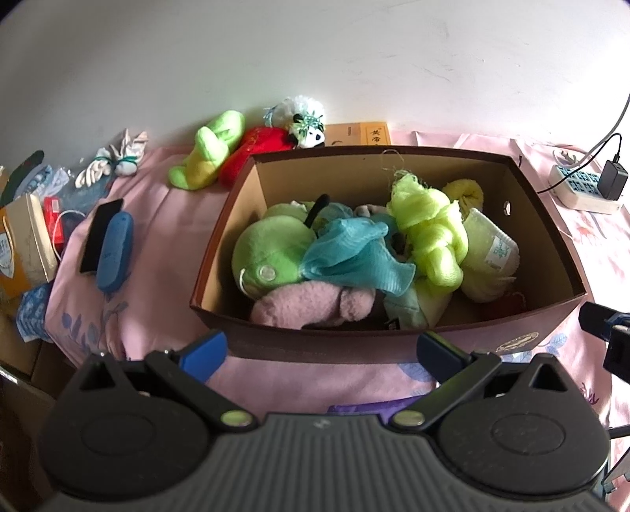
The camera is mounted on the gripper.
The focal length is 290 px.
Is the point at column 320, row 62 less than 860 millimetres out from the lens? True or false?
Answer: True
Find the depth of the point at column 181, row 454. (Unit: mm) Roughly is fine. Spell it out.
Answer: Forty-four millimetres
What distance is the point at column 148, row 102 from the camera at? (Unit: mm) Roughly is fine. Spell it out.
Answer: Four hundred ninety-nine millimetres
In terms of depth, which comes first from the camera: the point at column 281, row 72 or the point at column 152, row 162?
Answer: The point at column 281, row 72
Tell me how far into the scene the point at column 406, row 297 sits, measured from the camera. (Unit: mm) Roughly is fine. Spell it out.
Answer: Two hundred thirty-seven millimetres
Camera distance of the point at column 357, row 43? (Unit: mm) Roughly is fine. Spell it out.
Answer: Four hundred fifteen millimetres
how far is the point at column 281, row 72 from the point at column 152, row 162 in real life
(Unit: mm) Roughly is fine. Spell it out.
Answer: Three hundred fifty-three millimetres
